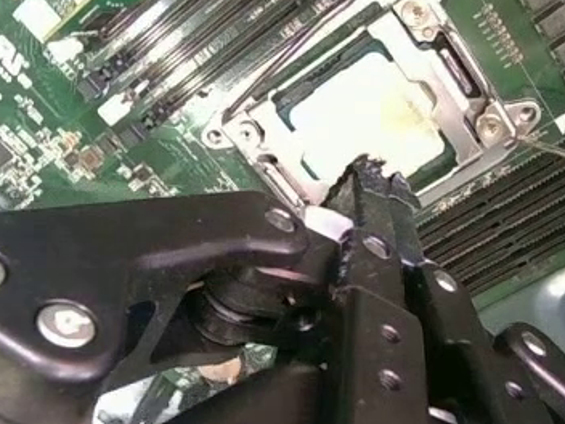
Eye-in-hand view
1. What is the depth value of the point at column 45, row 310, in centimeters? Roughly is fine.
7
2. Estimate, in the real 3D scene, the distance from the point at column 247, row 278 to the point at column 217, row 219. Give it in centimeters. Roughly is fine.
1
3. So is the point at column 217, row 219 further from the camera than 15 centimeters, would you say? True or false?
false
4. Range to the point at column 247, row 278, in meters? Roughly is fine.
0.11
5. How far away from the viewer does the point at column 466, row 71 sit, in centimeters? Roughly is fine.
21
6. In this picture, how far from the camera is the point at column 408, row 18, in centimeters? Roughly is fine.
20
